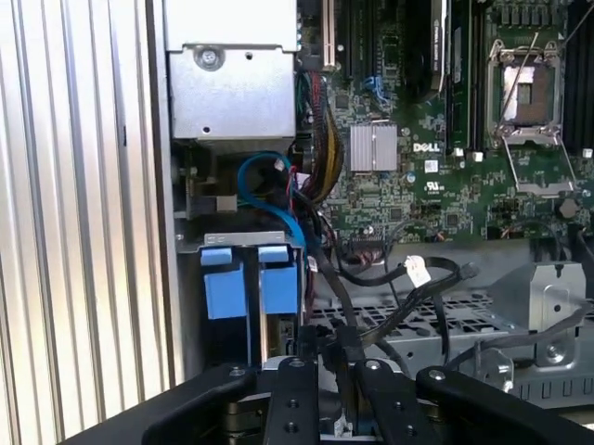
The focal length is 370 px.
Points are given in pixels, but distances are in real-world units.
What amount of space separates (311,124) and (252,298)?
0.578 feet

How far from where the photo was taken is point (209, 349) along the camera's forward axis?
0.291m

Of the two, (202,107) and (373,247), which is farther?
(373,247)

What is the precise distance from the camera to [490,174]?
0.358 meters

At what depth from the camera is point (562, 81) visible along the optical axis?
0.357 metres

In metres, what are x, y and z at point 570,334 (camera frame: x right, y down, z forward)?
(0.222, 0.087, 0.295)

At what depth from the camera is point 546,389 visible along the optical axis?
29.7cm

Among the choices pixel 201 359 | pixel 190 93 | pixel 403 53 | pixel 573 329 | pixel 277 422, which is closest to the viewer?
pixel 277 422

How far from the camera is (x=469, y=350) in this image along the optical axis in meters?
0.268

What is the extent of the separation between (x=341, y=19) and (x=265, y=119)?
0.192m

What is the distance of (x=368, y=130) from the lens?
33.1 cm

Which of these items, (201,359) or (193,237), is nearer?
(193,237)

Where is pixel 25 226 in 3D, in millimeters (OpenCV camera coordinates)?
(-252, 0, 335)

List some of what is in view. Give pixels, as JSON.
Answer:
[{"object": "black cable", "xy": [444, 283]}]

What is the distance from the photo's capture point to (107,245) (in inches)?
13.68

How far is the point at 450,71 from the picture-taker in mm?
332

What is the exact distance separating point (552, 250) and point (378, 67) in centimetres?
26.3

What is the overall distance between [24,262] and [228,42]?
0.980 ft
